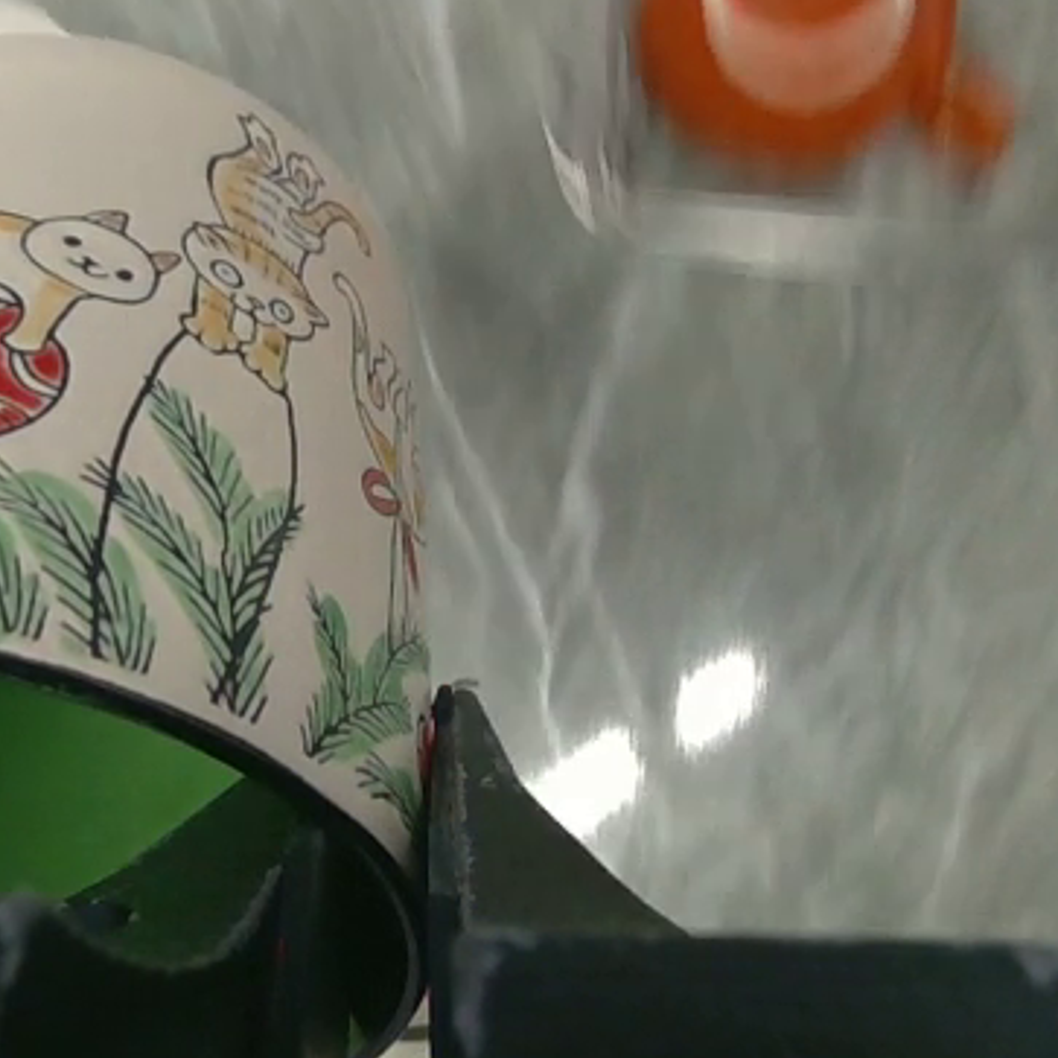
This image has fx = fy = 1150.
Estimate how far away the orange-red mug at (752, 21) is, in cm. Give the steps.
Real size ≈ 7.6 cm
Edge pixels: (639, 21), (957, 21)
Apparent size = 957 − 639 = 318 px
Depth = focal length × real size / apparent size = 1150 × 7.6 / 318 = 27.5 cm
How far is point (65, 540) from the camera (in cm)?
8.8
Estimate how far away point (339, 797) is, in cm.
9.6
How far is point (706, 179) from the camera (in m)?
0.357
